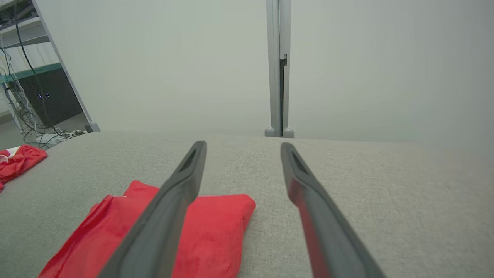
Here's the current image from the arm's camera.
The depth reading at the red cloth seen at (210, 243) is 17.4cm.
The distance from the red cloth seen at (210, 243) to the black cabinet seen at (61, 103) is 236.6cm.
